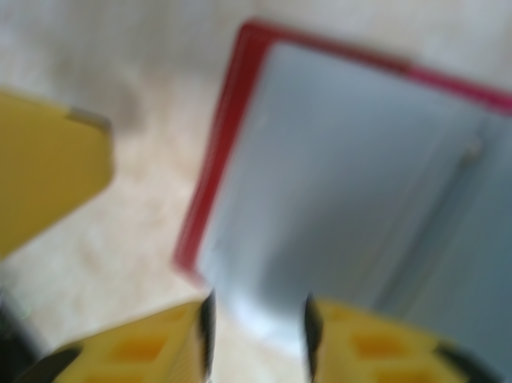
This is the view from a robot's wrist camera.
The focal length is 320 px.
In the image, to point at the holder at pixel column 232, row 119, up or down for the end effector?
Up.

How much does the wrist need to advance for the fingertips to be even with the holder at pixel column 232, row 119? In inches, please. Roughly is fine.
Close to 2 inches.

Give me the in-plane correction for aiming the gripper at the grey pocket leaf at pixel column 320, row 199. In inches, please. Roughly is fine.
I'd say 1 inch right and 1 inch up.

